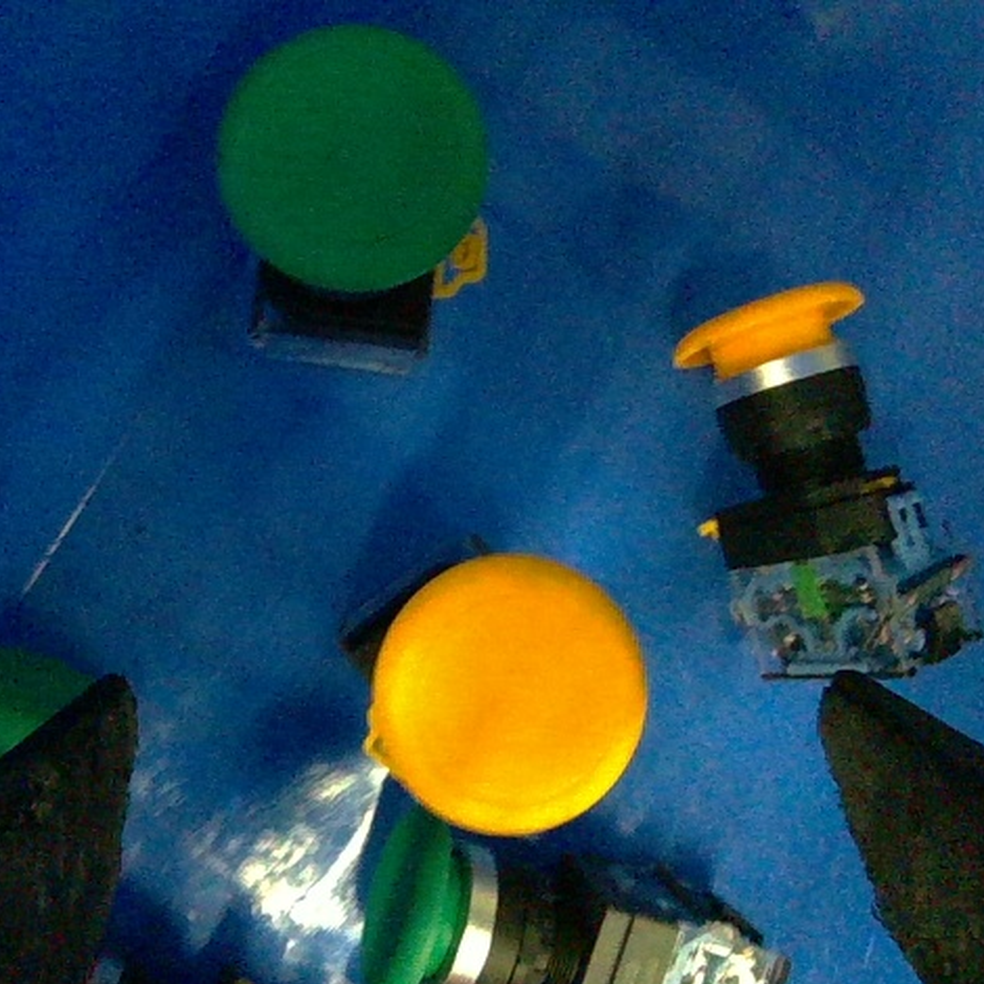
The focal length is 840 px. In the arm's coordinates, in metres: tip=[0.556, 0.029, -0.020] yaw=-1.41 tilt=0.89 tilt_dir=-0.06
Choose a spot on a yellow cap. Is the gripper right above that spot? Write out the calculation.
Yellow cap: pixel (507, 685)
Spot straight below the gripper: (435, 699)
Error right in the image ≈ 0.009 m
Error up in the image ≈ 0.002 m
Image right, in the arm's axes = (cos(yaw), sin(yaw)) = (cos(-1.41), sin(-1.41)) = (0.160, -0.987)
Image up, in the arm's axes = (-sin(yaw), cos(yaw)) = (0.987, 0.160)
Move = error right × image right + error up × image up = 0.009 × (0.160, -0.987) + 0.002 × (0.987, 0.160) = (0.003, -0.009) m
Goal = tip + move = (0.556, 0.029) + (0.003, -0.009) = (0.559, 0.020) m
Distance to move = √(0.003² + (-0.009)²) = 0.009 m
Lined up (within 0.02 m)? 0.009 < 0.02, so yes
